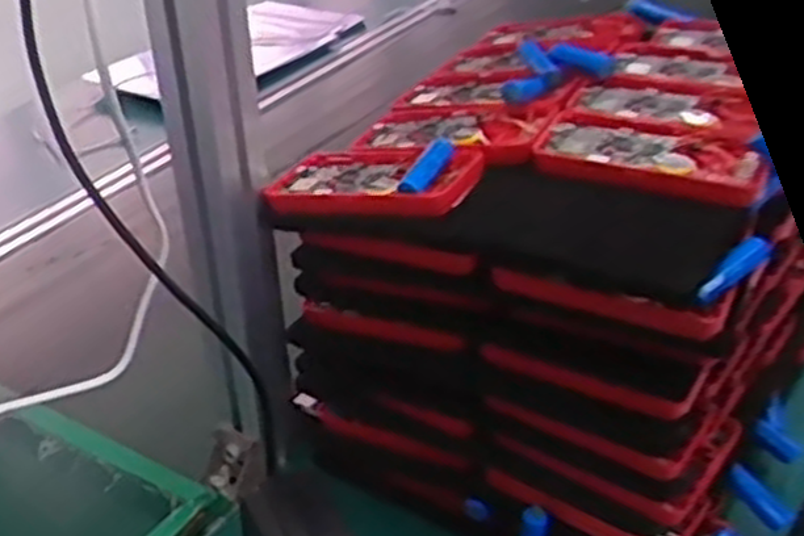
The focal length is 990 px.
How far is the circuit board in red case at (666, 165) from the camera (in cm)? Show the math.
Edges: (537, 137), (767, 178)
Physical size ≈ 13.2 cm
Size in the image = sqrt((767 - 537)^2 + (178 - 137)^2) = 234 px
Depth = focal length * physical size / size in the image = 990 * 13.2 / 234 = 55.8 cm
